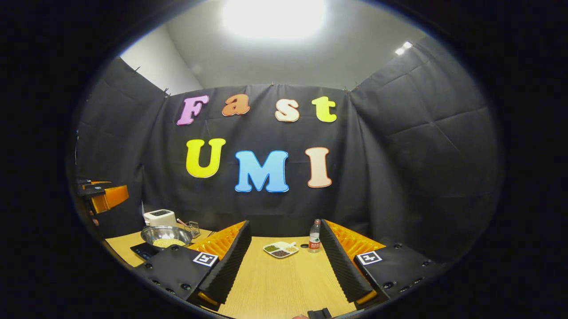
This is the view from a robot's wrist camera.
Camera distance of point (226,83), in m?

Somewhere near 2.215 meters.

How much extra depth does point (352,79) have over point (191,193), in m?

Roughly 1.169 meters.

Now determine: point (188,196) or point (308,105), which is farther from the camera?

I think point (308,105).

